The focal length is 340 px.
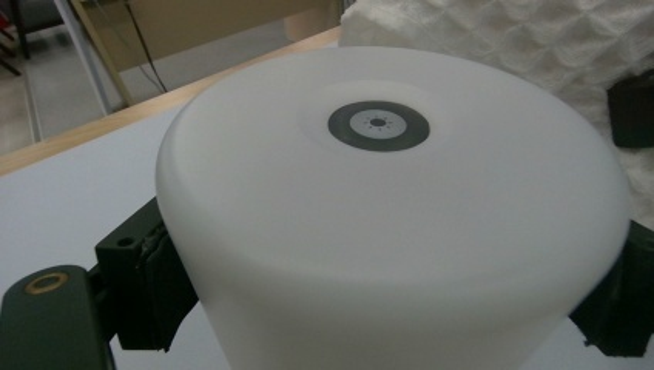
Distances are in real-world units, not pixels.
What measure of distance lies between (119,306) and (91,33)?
1.524 meters

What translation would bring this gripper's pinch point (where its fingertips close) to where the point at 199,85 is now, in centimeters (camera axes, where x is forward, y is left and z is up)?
(29.7, 16.6, 13.0)

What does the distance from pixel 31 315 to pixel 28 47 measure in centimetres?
377.8

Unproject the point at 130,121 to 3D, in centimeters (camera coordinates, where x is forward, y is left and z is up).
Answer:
(36.8, 21.7, 7.1)

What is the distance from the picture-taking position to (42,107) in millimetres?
1911

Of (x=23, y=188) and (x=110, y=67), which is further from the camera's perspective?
(x=110, y=67)

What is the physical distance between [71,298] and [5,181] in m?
0.320

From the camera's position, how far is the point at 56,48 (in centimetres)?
265.0

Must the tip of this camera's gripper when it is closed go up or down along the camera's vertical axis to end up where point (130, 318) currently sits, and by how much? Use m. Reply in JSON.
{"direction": "down", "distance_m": 0.022}

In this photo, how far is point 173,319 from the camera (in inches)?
3.16

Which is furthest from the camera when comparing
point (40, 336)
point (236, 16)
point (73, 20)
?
point (236, 16)

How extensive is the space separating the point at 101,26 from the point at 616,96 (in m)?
1.548

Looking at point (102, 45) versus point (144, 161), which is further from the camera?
point (102, 45)

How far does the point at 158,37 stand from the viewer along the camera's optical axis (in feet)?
4.412

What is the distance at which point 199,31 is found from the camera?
1.431 m

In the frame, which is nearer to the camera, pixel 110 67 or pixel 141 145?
pixel 141 145

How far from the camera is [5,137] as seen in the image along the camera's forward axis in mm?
1682

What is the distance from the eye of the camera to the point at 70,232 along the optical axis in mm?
233

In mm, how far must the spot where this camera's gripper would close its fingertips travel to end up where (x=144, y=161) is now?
240

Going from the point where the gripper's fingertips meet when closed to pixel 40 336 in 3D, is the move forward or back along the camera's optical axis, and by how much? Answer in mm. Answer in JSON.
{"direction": "back", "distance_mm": 60}

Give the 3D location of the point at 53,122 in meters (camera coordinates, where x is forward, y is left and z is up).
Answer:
(1.755, 1.447, 0.332)

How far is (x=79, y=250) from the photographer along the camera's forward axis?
219mm

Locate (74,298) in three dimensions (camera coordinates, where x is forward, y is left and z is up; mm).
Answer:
(62, 47, -21)

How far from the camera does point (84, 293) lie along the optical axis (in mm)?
63

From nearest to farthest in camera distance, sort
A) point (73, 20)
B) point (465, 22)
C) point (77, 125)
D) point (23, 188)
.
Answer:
point (465, 22), point (23, 188), point (73, 20), point (77, 125)

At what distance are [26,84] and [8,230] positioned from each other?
2.680 m

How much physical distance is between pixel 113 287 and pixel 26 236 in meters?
0.231
